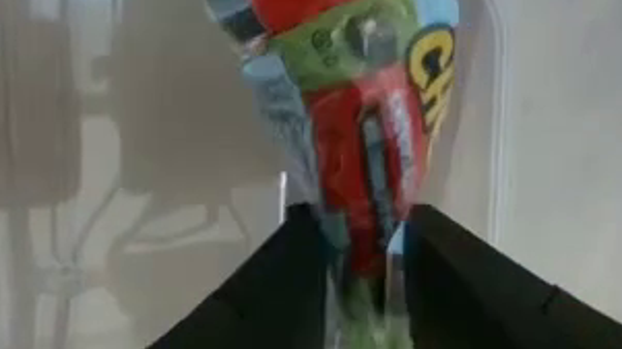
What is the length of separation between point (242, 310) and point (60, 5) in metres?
0.072

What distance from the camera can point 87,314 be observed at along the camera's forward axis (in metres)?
0.137

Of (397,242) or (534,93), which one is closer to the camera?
(397,242)

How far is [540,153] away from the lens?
0.140 metres

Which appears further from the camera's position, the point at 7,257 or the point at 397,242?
the point at 7,257

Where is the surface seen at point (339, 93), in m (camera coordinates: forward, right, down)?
(0.090, 0.004, -0.011)

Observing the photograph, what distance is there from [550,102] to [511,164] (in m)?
0.015

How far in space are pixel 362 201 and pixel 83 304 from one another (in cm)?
7.1

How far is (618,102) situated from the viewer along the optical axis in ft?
0.456

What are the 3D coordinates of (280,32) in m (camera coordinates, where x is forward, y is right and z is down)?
(0.090, -0.004, -0.019)

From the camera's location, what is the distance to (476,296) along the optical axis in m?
0.075

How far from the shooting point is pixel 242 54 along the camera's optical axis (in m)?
0.094

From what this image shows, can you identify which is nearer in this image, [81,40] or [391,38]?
[391,38]

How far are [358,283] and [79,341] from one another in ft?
0.228

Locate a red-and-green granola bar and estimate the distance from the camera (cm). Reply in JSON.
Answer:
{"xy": [358, 69], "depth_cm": 8.9}

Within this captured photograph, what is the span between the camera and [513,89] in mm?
134

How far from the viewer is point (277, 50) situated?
0.298ft

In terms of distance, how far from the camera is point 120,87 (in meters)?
0.122
